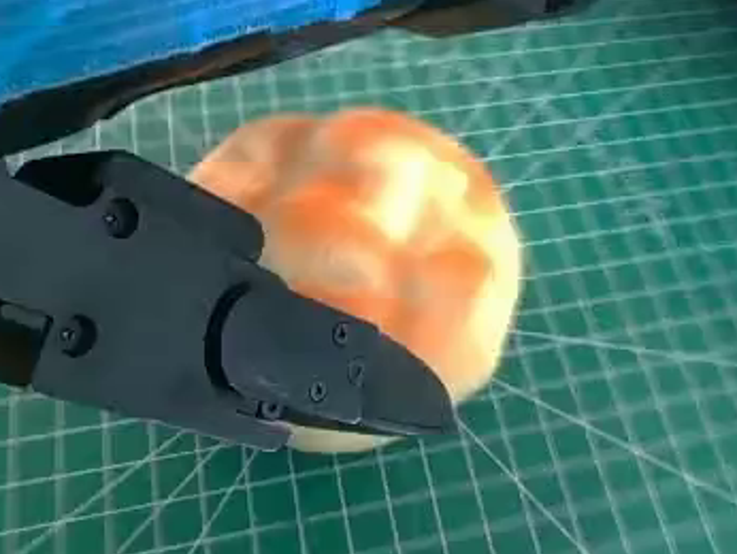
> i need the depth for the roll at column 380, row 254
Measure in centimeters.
Approximately 13.8 cm.
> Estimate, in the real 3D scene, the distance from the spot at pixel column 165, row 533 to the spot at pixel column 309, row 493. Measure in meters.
Approximately 0.029 m.
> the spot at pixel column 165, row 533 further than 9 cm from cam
Yes.
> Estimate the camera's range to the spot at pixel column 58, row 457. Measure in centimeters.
Approximately 17.8 cm.
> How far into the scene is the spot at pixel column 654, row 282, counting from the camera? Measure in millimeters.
Approximately 204 mm.
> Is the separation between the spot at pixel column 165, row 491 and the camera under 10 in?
Yes.
